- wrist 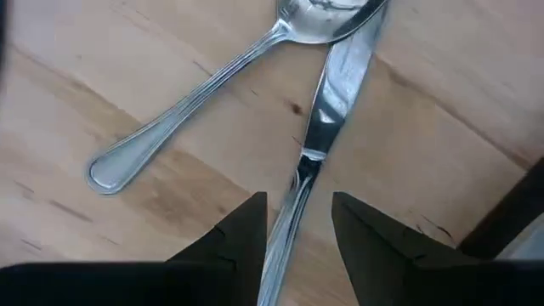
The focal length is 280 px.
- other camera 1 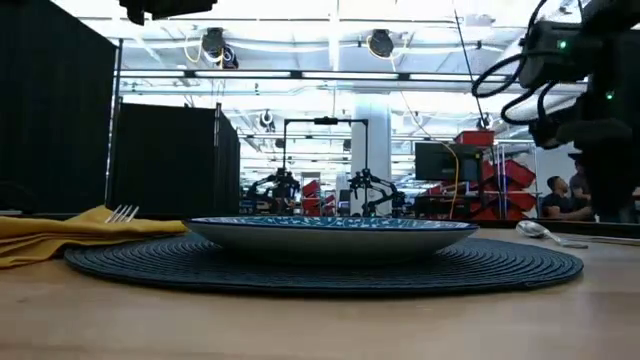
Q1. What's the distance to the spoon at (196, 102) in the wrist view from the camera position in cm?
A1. About 13.6 centimeters.

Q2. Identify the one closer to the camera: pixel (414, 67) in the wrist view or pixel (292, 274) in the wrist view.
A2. Pixel (414, 67) in the wrist view sits closer.

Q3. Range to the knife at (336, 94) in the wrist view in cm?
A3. Roughly 13.0 centimeters from the viewpoint.

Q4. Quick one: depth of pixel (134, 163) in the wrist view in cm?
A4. It's 14.4 centimeters away.

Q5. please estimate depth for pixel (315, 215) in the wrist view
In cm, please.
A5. That's 14.5 centimeters.

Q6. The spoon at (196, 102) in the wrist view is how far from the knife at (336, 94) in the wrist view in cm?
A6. approx 6.8 centimeters

